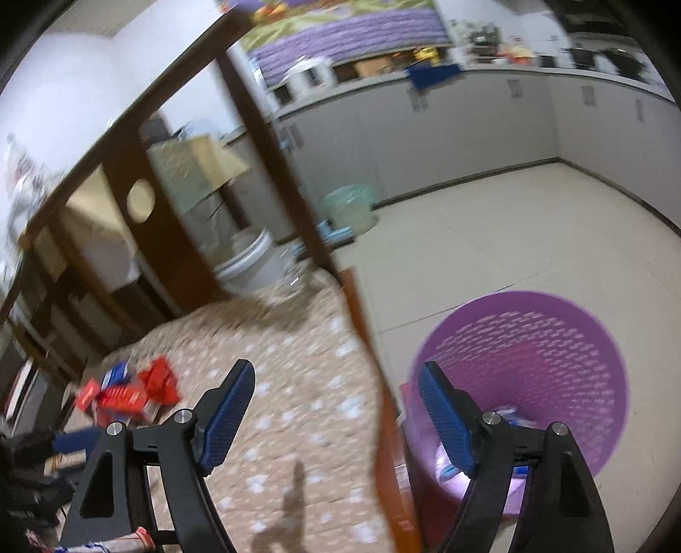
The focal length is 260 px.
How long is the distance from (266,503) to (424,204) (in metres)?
1.50

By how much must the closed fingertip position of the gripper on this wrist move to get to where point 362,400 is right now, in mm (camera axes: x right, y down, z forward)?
(20, 46, 62)

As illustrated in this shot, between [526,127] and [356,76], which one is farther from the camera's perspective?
[356,76]

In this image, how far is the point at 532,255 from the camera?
2.593 ft

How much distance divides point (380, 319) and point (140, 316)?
703 millimetres

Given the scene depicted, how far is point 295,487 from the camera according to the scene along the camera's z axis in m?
0.15

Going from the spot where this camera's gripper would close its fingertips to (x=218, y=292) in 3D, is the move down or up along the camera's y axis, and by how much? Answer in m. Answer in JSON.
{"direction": "up", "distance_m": 0.039}

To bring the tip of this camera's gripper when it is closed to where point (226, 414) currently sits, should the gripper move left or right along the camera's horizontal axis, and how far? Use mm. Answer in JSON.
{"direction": "left", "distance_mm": 40}

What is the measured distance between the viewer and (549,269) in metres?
0.70

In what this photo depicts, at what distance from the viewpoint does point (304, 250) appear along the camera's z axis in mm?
301

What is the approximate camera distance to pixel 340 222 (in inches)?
52.09

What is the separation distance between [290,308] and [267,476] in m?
0.21

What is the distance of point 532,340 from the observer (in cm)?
24.2

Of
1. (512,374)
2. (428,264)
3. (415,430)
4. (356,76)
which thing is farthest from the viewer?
(356,76)

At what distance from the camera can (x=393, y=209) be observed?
145.6 centimetres

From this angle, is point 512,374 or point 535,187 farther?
point 535,187

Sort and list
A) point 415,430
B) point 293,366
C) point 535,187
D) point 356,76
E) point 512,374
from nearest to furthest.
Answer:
point 415,430
point 293,366
point 512,374
point 535,187
point 356,76

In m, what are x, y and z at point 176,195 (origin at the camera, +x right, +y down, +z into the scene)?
(-0.438, -0.272, 0.587)

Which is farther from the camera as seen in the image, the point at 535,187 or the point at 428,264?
the point at 535,187

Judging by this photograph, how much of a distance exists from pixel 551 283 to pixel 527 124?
1346mm

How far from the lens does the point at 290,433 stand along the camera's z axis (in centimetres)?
19.0

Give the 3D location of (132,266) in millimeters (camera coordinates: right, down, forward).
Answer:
(-358, -49, 356)

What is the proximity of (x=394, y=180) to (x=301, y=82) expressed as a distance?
0.82 m

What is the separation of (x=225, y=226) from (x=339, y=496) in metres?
1.55

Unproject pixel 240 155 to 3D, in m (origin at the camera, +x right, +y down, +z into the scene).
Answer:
(-0.528, -0.771, 1.240)

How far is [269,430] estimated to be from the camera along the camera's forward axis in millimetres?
199

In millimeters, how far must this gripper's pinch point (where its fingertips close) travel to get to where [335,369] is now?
96
